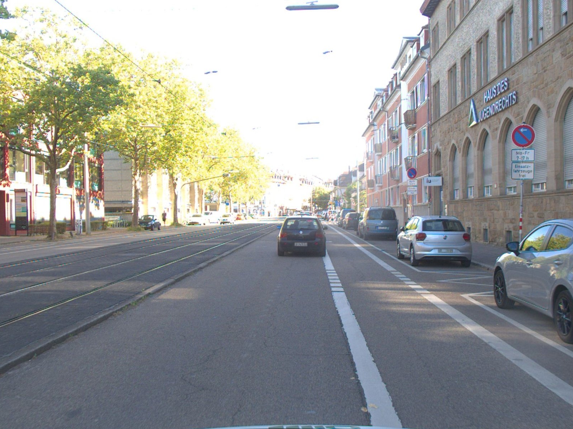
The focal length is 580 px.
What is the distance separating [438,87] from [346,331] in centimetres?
2906

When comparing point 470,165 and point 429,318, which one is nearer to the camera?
point 429,318

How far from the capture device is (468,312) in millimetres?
9007

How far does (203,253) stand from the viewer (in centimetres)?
1987

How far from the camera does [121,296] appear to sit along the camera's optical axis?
987cm

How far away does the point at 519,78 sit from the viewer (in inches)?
819

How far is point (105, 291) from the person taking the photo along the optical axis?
1024 cm

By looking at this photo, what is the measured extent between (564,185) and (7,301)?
15.8 m

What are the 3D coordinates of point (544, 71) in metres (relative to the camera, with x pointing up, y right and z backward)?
(4.40, 8.33, -18.66)

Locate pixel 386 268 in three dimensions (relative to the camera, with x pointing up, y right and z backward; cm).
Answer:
(-143, 274, -1592)

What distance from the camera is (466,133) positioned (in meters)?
27.9

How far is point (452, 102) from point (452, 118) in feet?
3.76

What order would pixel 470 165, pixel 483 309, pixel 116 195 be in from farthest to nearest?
pixel 116 195 → pixel 470 165 → pixel 483 309

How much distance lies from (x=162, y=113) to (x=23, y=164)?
38.6 feet

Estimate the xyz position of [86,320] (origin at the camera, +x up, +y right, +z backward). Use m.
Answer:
(-1.36, -2.69, -7.75)

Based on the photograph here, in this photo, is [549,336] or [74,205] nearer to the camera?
[549,336]

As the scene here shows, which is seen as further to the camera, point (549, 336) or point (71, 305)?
point (71, 305)

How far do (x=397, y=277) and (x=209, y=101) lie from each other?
191ft

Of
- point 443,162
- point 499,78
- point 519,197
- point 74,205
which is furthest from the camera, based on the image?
point 74,205

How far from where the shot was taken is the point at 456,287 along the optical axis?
39.6 ft

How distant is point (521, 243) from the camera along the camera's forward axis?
29.1 ft

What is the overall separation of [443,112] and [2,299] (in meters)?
27.4

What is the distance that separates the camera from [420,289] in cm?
1179
